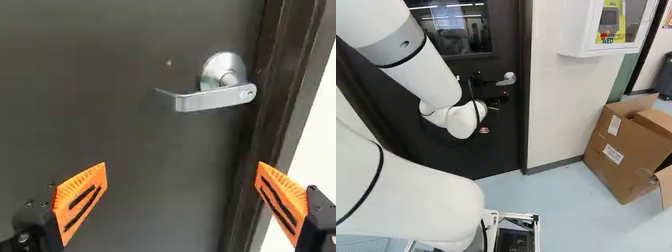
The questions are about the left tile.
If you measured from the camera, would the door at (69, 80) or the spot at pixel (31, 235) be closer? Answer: I'd say the spot at pixel (31, 235).
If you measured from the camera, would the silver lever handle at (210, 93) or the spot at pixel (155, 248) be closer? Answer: I'd say the silver lever handle at (210, 93).
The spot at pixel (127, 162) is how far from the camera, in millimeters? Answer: It's roughly 348 millimeters from the lens.
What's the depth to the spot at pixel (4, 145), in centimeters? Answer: That's 27.4 centimeters.
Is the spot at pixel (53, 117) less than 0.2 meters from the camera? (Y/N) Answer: N
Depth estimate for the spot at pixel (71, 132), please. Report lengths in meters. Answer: 0.294 meters, roughly.
